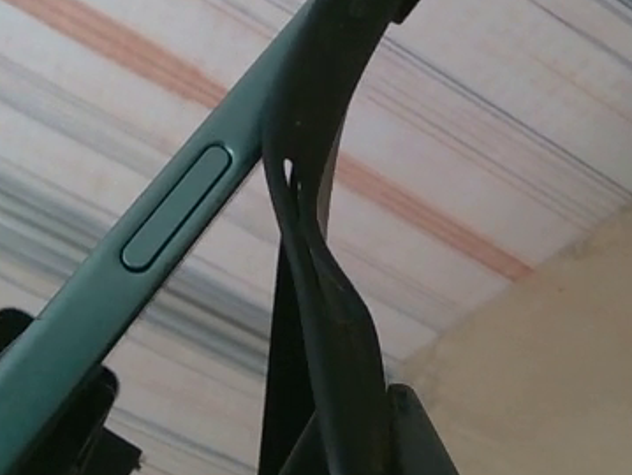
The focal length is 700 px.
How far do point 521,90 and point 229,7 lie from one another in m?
0.224

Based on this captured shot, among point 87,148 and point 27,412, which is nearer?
point 27,412

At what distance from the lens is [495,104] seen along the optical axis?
0.504m

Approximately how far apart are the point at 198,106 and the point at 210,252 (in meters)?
0.204

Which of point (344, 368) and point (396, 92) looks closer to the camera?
point (344, 368)

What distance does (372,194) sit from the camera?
2.026 feet

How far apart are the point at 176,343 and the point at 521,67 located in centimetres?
50.1

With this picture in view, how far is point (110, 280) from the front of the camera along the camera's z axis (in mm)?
84

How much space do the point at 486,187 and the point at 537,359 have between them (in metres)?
0.145

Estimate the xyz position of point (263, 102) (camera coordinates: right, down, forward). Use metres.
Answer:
(-0.007, -0.018, 0.090)

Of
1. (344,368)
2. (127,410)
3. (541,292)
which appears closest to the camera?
(344,368)

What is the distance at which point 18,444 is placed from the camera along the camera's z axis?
0.080 m

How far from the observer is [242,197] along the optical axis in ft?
2.218

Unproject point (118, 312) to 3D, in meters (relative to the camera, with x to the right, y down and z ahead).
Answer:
(-0.023, 0.009, 0.084)

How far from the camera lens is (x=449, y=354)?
27.77 inches

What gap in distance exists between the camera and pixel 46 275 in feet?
2.538

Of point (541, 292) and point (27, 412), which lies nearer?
point (27, 412)

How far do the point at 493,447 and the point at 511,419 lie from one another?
0.027 m

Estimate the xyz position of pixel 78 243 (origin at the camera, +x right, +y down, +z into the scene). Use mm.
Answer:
(-260, 6, 785)

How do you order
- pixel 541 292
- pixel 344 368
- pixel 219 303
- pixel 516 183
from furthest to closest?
pixel 219 303 > pixel 541 292 > pixel 516 183 > pixel 344 368

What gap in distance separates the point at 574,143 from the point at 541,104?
0.144ft

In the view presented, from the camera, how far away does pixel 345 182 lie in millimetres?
615

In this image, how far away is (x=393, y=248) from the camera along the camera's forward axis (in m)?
0.667
